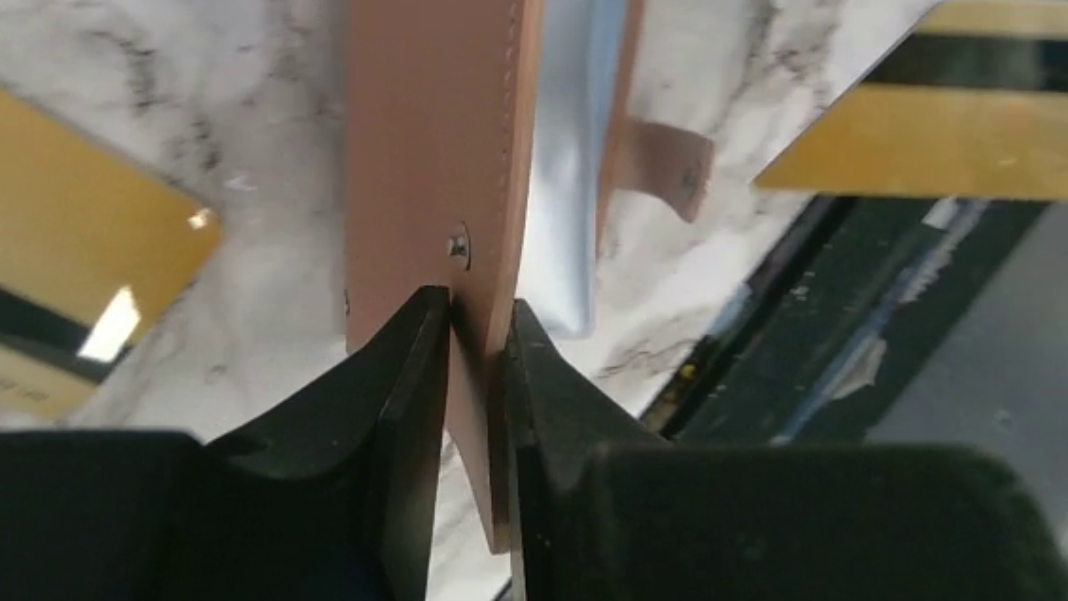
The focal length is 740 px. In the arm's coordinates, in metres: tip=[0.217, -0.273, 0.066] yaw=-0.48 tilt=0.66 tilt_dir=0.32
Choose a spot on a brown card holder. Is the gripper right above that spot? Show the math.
Brown card holder: at (443, 38)
Where the gripper would land: (380, 223)
Offset right in the image ≈ -0.006 m, after correcting for the viewing angle (in raw pixels, the point is right of the landing spot)
Offset up in the image ≈ 0.057 m
Image right, in the arm's axes = (cos(yaw), sin(yaw)) = (cos(-0.48), sin(-0.48)) = (0.887, -0.462)
Image up, in the arm's axes = (-sin(yaw), cos(yaw)) = (0.462, 0.887)
Move = offset right * image right + offset up * image up = -0.006 * (0.887, -0.462) + 0.057 * (0.462, 0.887) = (0.021, 0.053) m
Target = tip + move = (0.217, -0.273) + (0.021, 0.053) = (0.238, -0.220) m
Distance to move = sqrt(0.021^2 + 0.053^2) = 0.057 m
Lined up (within 0.02 m)? 0.057 >= 0.02, so no
